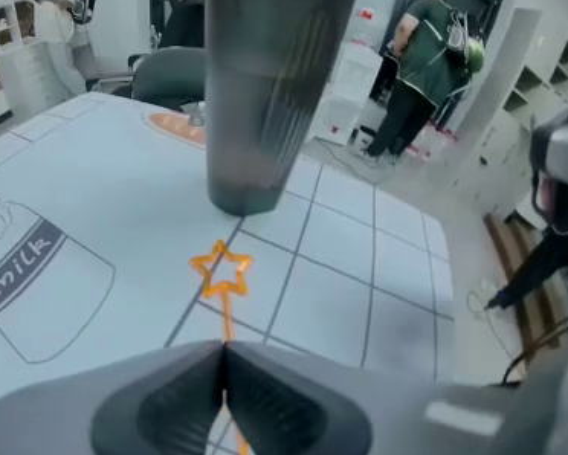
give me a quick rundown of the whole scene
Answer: A wrist or gripper camera looks over a table with a pale, grid-lined cover, with dark gripper fingers at the bottom edge by an orange stick with a star-shaped end. A tall grey cup stands further back. Behind the table there's a room with a chair, white cabinets and shelving, and a person in a dark green top.
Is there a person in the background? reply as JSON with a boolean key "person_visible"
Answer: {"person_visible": true}
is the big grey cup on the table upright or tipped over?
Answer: Upright.
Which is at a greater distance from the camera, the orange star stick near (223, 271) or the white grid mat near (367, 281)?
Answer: white grid mat
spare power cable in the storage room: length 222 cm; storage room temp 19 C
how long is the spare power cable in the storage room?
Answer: The spare power cable is 222 cm long.
